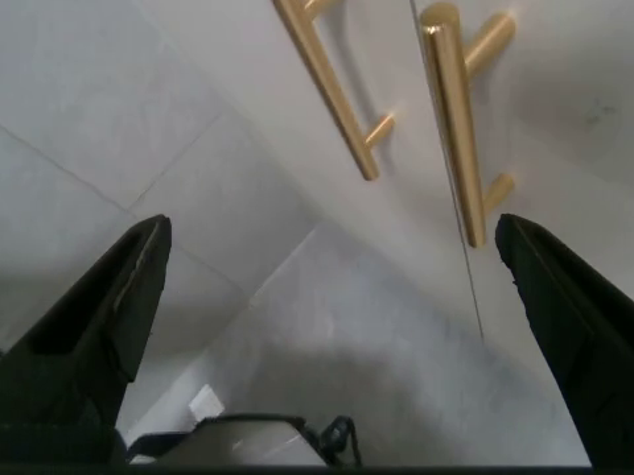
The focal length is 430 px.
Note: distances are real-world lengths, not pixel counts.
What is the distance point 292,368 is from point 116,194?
48.5 cm

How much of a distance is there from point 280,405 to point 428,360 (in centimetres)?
30.4

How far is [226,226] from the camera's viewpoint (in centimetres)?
80.0

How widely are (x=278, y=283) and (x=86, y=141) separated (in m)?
0.521

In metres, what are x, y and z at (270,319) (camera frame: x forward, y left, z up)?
(0.944, 0.103, -0.181)

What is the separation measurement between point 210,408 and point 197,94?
0.657 meters

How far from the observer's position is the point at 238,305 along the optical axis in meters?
0.961

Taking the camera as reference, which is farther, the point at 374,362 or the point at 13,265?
the point at 374,362

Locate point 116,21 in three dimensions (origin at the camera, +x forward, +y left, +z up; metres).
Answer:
(0.497, 0.236, 0.255)

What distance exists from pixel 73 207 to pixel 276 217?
385 millimetres

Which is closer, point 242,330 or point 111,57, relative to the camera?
point 111,57

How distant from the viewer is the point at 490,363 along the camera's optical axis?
75.1cm

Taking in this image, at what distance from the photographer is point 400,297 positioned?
33.58 inches

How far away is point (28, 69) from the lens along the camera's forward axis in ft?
1.533

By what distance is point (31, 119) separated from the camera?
0.495 metres

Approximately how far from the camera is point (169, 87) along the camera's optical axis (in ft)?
1.915

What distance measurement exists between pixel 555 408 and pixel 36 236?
0.819 meters

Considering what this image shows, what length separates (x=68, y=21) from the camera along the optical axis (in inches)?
18.44

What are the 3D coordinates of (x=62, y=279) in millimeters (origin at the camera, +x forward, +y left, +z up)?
(642, 386, -63)

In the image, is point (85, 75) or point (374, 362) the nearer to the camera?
point (85, 75)

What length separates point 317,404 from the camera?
0.829 m
